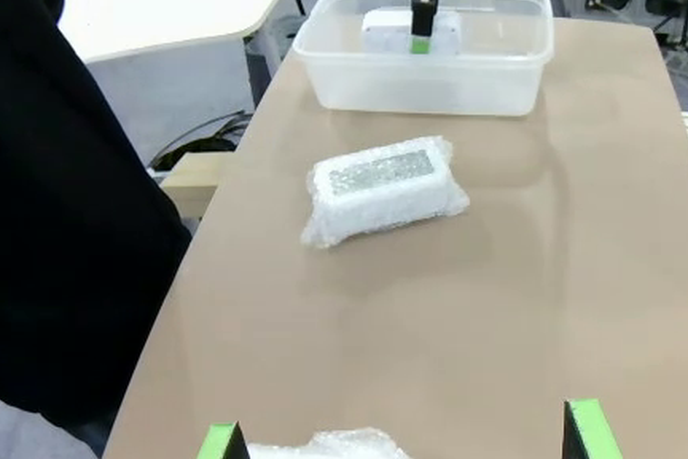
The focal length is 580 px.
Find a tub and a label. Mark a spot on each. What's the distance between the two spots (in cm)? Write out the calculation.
Tub: at (515, 88), depth ≈ 68.0 cm
Label: at (381, 171), depth ≈ 60.6 cm
Gap across the image ≈ 20.0 cm
Depth gap = 68.0 - 60.6 = 7.4 cm
Straight-line distance = √(gap across the image² + depth gap²) = √(20.0² + 7.4²) = 21.3 cm
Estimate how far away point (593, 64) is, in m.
0.795
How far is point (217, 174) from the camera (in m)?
1.743
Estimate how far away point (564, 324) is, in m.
0.532
